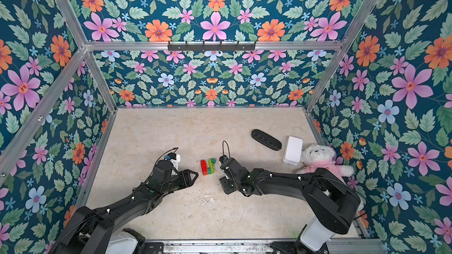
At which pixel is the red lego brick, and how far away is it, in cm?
(203, 166), 95.5 cm
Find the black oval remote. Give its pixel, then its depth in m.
(261, 137), 1.045 m
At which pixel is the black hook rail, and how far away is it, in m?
(186, 47), 0.937 m
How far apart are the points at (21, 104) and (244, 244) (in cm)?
91.0
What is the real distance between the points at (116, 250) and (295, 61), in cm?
107.4
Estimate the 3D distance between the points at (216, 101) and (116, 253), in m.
0.902
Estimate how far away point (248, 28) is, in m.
0.903
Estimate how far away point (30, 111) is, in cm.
67.8
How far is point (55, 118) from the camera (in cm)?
79.8
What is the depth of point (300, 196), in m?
0.517
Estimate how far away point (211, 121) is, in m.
1.161
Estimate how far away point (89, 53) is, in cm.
96.3
